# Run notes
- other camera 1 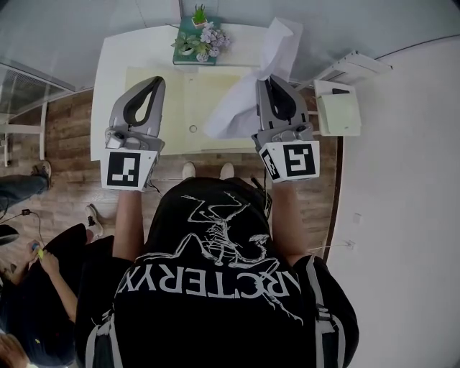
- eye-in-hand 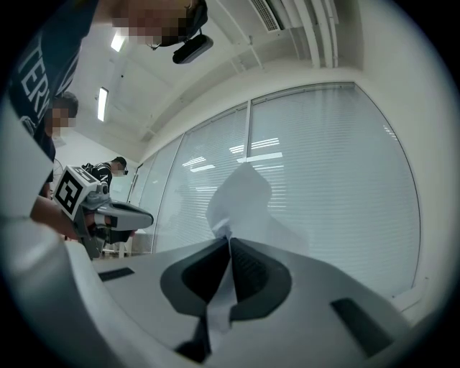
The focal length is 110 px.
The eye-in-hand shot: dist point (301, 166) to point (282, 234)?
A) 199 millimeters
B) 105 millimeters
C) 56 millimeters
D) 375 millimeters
D
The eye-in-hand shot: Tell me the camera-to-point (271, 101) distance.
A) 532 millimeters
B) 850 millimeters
B
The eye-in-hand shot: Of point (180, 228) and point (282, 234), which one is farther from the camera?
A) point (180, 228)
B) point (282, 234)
A
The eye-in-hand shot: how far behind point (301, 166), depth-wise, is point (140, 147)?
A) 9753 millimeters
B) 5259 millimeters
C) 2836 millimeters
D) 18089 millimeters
C
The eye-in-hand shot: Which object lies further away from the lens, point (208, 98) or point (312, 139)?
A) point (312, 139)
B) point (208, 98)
B
